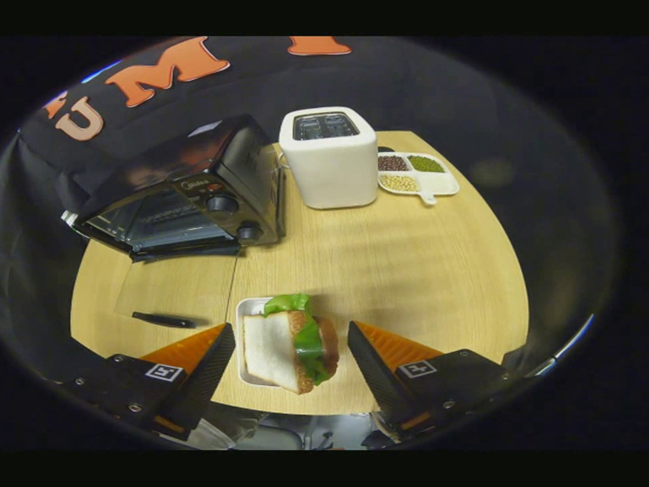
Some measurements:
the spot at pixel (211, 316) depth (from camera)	29.1 cm.
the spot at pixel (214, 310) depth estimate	29.7 cm.
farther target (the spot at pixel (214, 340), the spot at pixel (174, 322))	The spot at pixel (174, 322).
